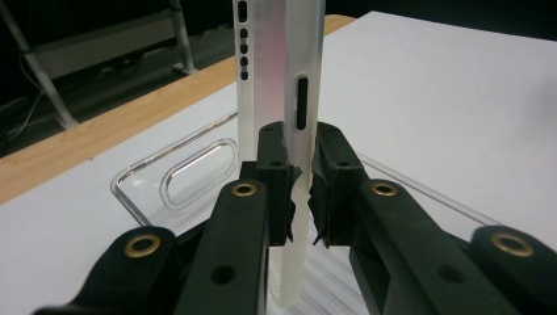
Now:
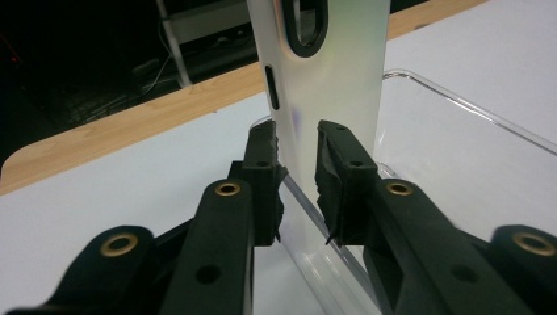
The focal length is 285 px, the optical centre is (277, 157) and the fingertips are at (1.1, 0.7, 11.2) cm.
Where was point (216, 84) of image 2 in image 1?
[92, 127]
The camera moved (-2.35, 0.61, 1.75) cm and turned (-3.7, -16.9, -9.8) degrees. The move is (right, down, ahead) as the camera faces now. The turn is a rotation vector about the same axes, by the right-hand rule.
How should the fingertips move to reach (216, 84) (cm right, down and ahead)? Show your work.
In image 1: (92, 127)
Lens distortion: small
Without the rotation = (92, 127) rotated by (3.7, 16.9, 9.8) degrees = (201, 92)
Shift in x = 201 - 216 = -15 px
Pixels from centre = 201 - 277 = -76 px
Depth = (focal length · move right - pixels from centre · move ahead) / shift = (285 · (-2.35) - (-76) · 1.75) / (-15) = (-669.75 - (-133)) / (-15) = -536.75 / (-15) = 35.8 cm
Right of the camera = (x - centre x) · depth / focal length = (216 - 277) · 35.8 / 285 = -7.7 cm
Down from the camera = (y - centre y) · depth / focal length = (84 - 157) · 35.8 / 285 = -9.2 cm
From the fingertips = (right, down, depth) - fingertips = (-7.7, -9.2, 35.8) - (1.1, 0.7, 11.2) = (-8.8, -9.9, 24.6) cm
Would closing now pinch that exact spot? no
